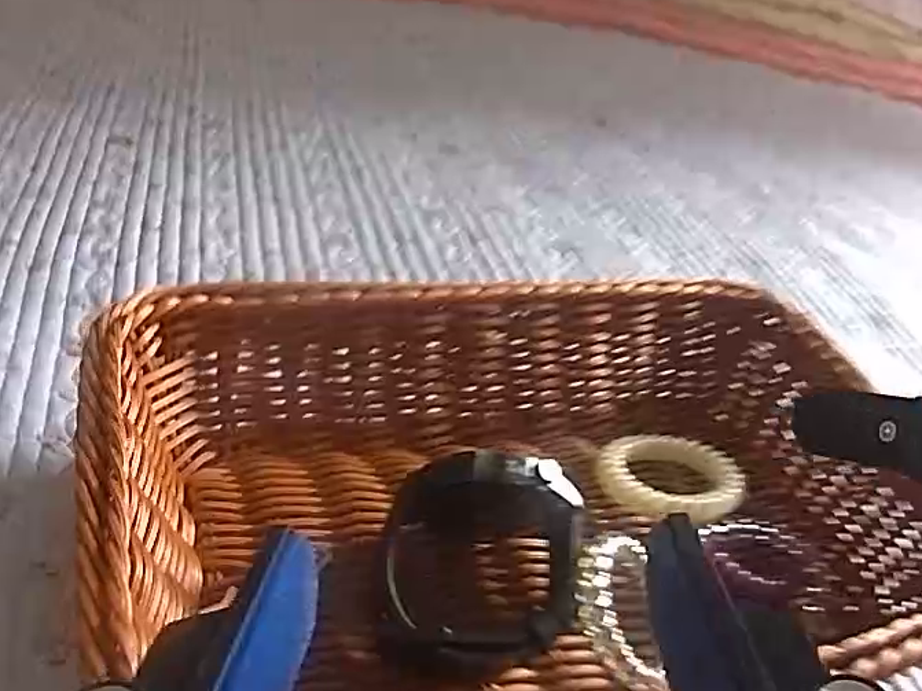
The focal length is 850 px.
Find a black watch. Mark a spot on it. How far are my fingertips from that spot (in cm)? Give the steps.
Where the fingertips would meet: at (481, 553), depth ≈ 13.1 cm
Black watch: at (476, 579), depth ≈ 23.6 cm
Ahead = object depth − fingertip depth = 23.6 − 13.1 = 10.5 cm
Right of the fingertips ≈ -0.2 cm
Down from the fingertips ≈ 3.6 cm
Distance = √(ahead² + right² + down²) = √(10.5² + (-0.2)² + 3.6²) = 11.1 cm
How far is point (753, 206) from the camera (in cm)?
64.6
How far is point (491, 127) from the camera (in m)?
0.659
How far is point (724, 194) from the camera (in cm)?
65.1
